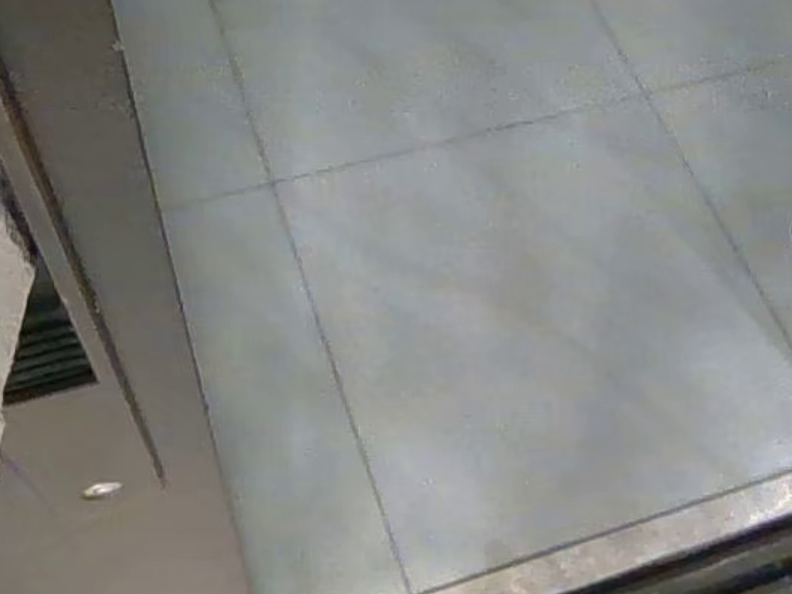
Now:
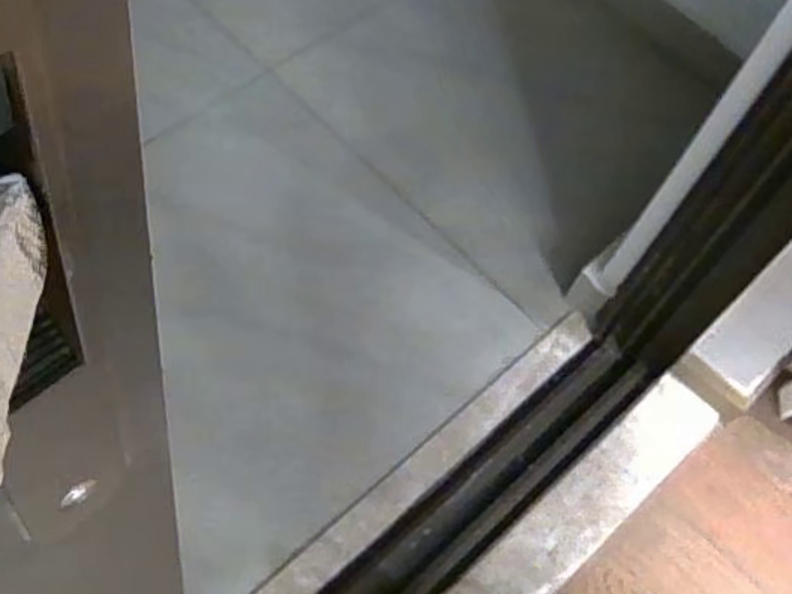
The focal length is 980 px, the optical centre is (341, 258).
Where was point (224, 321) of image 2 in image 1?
[521, 318]
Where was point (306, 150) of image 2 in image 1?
[657, 182]
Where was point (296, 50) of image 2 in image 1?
[680, 81]
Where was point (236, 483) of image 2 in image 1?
[481, 473]
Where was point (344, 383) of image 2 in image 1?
[618, 419]
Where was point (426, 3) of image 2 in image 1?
out of view
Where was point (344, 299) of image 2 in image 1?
[646, 338]
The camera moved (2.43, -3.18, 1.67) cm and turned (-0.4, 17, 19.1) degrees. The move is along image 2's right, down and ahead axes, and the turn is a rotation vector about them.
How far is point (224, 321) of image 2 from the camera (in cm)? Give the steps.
In image 1: (521, 318)
Lens distortion: small
Corrected for the turn = (521, 318) rotated by (0.4, -17, -19.1) degrees = (242, 297)
Parallax in y = 297 − 321 = -24 px
Pixels from centre = 297 − 258 = 39 px
Depth = (focal length × move down − pixels from centre × move ahead) ÷ parallax = (980 × (-3.18) − 39 × 1.67) ÷ (-24) = (-3116.4 − 65.13) ÷ (-24) = -3181.53 ÷ (-24) = 132.6 cm
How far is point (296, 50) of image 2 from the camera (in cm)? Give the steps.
In image 1: (680, 81)
Lens distortion: small
Corrected for the turn = (680, 81) rotated by (0.4, -17, -19.1) degrees = (309, 32)
Parallax in y = 32 − 50 = -18 px
Pixels from centre = 32 − 258 = -226 px
Depth = (focal length × move down − pixels from centre × move ahead) ÷ parallax = (980 × (-3.18) − (-226) × 1.67) ÷ (-18) = (-3116.4 − (-377.42)) ÷ (-18) = -2738.98 ÷ (-18) = 152.2 cm
